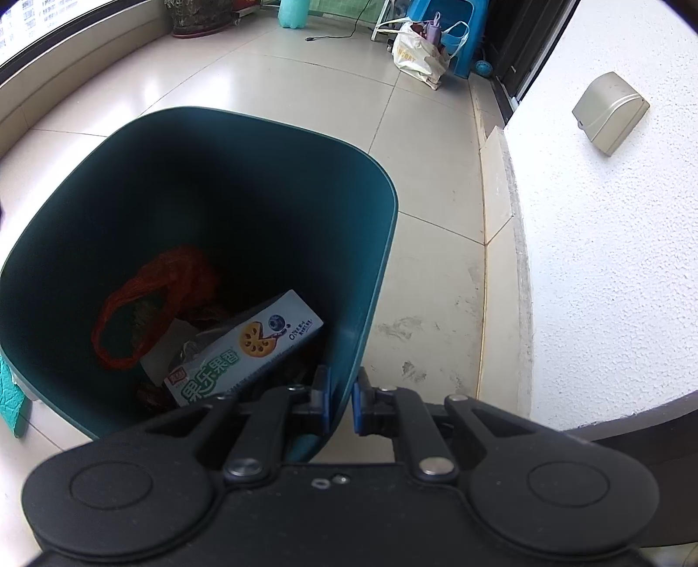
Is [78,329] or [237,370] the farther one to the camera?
[237,370]

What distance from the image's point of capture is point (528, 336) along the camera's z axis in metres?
0.39

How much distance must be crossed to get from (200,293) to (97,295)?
111 mm

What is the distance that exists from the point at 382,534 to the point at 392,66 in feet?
4.28

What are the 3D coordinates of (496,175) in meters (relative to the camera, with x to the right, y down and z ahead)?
(0.342, -0.275, 0.633)

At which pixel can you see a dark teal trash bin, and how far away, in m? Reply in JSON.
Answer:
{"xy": [244, 174], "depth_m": 0.237}

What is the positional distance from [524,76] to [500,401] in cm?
117.5

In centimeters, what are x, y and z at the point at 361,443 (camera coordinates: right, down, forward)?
(2.1, 18.2, 37.5)

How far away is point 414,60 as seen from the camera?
35.05 inches

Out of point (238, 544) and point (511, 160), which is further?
point (511, 160)

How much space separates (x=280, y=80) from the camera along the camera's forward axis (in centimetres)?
76.8

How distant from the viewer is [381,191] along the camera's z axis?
181 mm

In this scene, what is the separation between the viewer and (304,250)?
0.29 meters

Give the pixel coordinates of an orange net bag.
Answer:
(148, 305)

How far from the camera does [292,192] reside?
0.797 ft

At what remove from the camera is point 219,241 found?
30.5cm

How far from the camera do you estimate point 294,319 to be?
324mm

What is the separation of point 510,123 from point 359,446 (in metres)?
0.79

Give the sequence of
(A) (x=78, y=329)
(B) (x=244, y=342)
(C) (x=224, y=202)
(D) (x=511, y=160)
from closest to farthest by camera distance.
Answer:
(A) (x=78, y=329), (C) (x=224, y=202), (B) (x=244, y=342), (D) (x=511, y=160)
